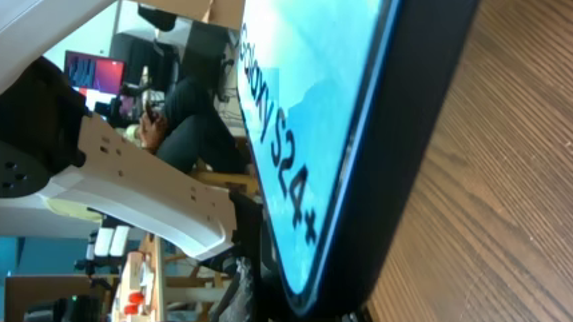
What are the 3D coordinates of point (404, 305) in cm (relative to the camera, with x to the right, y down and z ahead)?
(11.4, 13.9, 42.8)

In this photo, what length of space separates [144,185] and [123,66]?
242.6 centimetres

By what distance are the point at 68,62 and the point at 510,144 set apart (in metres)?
2.620

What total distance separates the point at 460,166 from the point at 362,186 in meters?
0.352

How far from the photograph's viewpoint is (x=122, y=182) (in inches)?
13.51

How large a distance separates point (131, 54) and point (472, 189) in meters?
3.331

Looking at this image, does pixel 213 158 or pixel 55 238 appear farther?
pixel 55 238

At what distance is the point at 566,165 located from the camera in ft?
0.972

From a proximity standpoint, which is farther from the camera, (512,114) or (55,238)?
(55,238)

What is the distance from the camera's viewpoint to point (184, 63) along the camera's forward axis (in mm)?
3391

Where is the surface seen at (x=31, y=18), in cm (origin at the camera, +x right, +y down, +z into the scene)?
(-13.6, -7.6, 22.5)

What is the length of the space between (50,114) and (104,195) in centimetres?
7.8

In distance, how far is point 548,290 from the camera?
300 millimetres

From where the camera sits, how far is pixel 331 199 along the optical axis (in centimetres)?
6.4

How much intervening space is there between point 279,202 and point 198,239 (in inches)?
13.93

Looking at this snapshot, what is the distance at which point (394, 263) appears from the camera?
1.464ft

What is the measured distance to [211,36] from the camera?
3454mm

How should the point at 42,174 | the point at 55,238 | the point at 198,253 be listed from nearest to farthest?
the point at 42,174 < the point at 198,253 < the point at 55,238

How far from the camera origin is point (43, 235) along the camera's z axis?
3.762 metres

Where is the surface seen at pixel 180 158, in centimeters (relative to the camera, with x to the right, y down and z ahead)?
(-41.4, -1.3, 170.6)

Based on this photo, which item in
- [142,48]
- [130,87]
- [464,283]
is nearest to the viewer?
[464,283]

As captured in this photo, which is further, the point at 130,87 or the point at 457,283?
the point at 130,87

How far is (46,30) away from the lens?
23.3cm
